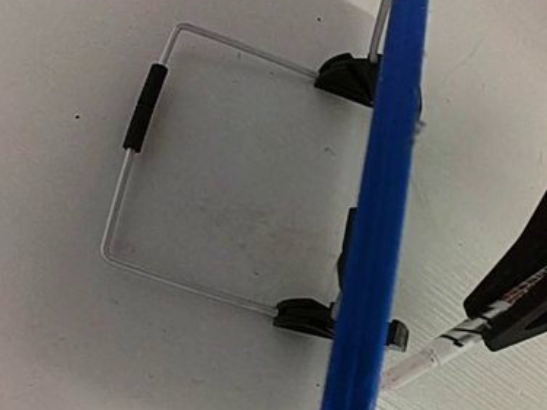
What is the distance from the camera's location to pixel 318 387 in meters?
0.255

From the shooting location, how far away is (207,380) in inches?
9.51

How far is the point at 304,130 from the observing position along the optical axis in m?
0.304

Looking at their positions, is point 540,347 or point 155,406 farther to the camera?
point 540,347

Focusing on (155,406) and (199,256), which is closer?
(155,406)

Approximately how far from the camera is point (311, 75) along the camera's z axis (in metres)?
0.319

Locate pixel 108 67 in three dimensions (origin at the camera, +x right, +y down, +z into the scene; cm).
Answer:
(-10.1, -8.3, 28.4)

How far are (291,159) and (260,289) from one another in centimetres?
8.0

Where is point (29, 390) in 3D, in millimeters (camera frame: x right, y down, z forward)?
(-124, 89, 217)

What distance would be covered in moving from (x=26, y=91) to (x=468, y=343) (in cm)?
26.7

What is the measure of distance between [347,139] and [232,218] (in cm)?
9.2

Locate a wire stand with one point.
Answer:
[159,178]

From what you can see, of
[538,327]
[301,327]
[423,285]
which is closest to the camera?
[538,327]

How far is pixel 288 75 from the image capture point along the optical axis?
315mm

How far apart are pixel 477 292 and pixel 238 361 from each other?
0.131m

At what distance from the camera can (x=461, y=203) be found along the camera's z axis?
0.319 metres

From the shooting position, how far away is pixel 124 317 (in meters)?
0.242

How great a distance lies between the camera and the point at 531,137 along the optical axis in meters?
0.361
